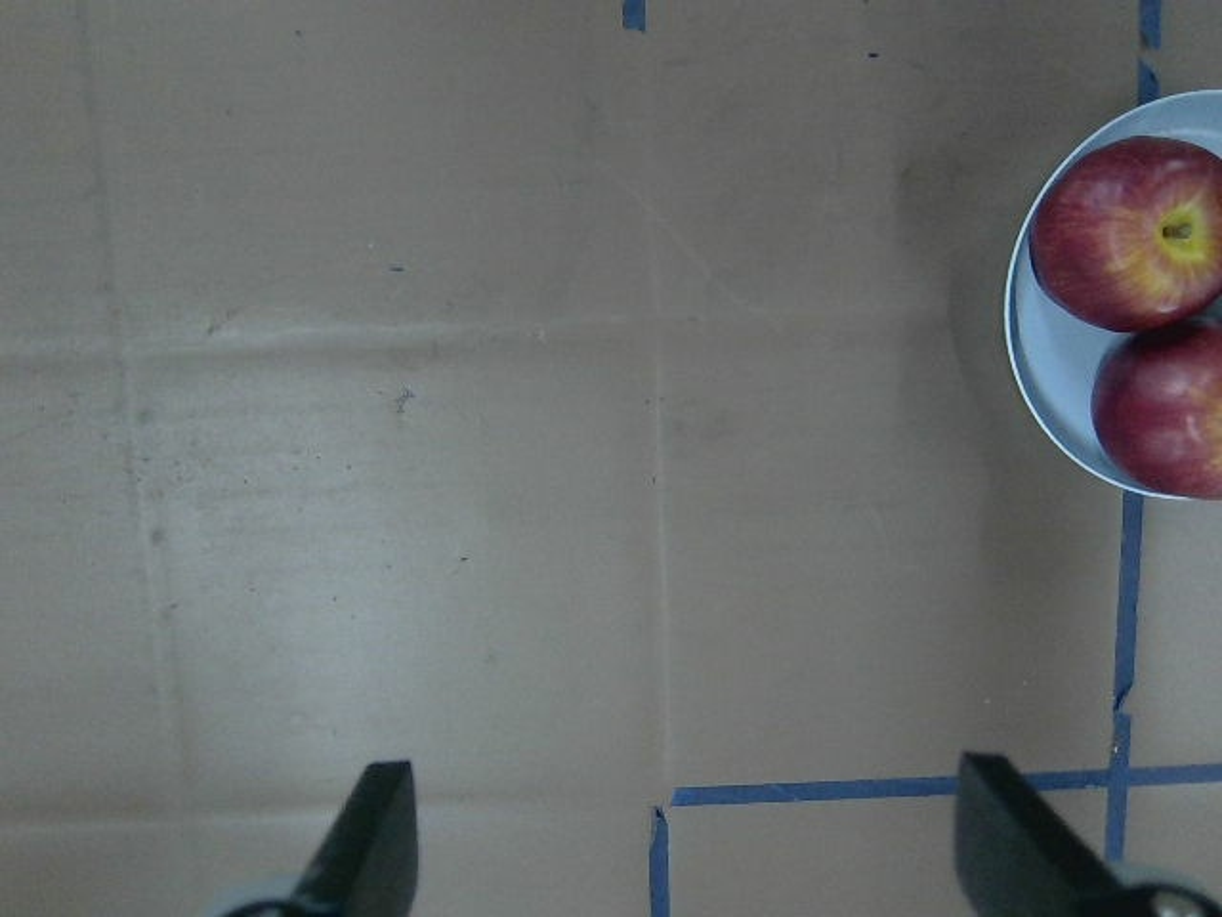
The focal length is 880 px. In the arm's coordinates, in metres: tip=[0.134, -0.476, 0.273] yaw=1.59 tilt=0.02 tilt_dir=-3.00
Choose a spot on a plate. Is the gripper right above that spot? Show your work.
Plate: at (1043, 384)
Spot straight below the gripper: (643, 535)
Error right in the picture ≈ 0.188 m
Error up in the picture ≈ 0.068 m
Picture right, in the arm's axes = (cos(yaw), sin(yaw)) = (cos(1.59), sin(1.59)) = (-0.019, 1.000)
Picture up, in the arm's axes = (-sin(yaw), cos(yaw)) = (-1.000, -0.019)
Move = error right * picture right + error up * picture up = 0.188 * (-0.019, 1.000) + 0.068 * (-1.000, -0.019) = (-0.072, 0.187) m
Goal = tip + move = (0.134, -0.476) + (-0.072, 0.187) = (0.062, -0.289) m
Distance to move = sqrt((-0.072)^2 + 0.187^2) = 0.200 m
Lined up (within 0.02 m)? 0.200 >= 0.02, so no
